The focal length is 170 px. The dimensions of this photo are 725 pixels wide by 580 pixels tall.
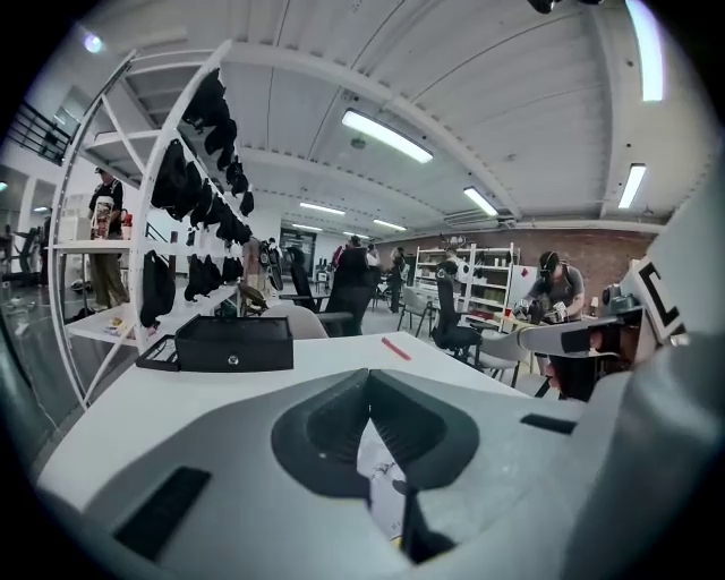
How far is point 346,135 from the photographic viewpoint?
194.2 centimetres

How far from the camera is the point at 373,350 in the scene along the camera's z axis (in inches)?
18.51

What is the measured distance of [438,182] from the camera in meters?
2.875

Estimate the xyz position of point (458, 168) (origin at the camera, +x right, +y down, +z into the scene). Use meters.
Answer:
(1.529, -1.942, 2.268)

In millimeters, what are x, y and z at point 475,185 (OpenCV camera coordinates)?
(2079, -1913, 2617)

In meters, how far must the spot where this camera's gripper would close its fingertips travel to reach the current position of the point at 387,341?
0.432

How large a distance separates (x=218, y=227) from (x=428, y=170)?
10.211ft

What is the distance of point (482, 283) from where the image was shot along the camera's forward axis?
357.9 cm

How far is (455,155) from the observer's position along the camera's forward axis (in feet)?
5.944

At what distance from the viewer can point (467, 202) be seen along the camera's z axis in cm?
337.9

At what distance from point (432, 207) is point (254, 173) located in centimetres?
422.5

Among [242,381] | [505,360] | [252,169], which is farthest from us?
[252,169]

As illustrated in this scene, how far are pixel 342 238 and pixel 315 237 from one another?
77.9 centimetres

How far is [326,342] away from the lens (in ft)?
1.592

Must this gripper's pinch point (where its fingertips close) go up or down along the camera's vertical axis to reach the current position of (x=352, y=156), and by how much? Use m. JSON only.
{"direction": "up", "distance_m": 2.230}

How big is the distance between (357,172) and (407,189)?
1.164 m

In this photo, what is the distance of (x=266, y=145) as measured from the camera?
2074 mm

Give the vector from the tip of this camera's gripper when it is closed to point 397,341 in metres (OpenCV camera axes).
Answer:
(0.100, 0.132, 0.442)

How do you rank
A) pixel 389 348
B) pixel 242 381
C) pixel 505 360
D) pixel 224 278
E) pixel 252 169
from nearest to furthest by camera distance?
pixel 242 381, pixel 389 348, pixel 505 360, pixel 224 278, pixel 252 169

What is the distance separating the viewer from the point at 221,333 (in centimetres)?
28.1

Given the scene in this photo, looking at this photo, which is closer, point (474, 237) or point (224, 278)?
point (224, 278)

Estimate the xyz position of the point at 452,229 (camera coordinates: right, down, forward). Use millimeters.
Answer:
(2440, -1593, 4332)

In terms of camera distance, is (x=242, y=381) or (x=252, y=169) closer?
(x=242, y=381)

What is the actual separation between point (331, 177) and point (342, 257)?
2.496 metres

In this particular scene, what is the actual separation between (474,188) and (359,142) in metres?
1.925

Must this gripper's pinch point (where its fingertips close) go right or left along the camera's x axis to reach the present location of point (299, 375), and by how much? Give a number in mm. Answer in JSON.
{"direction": "left", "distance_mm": 141}

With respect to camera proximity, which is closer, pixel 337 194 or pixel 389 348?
pixel 389 348
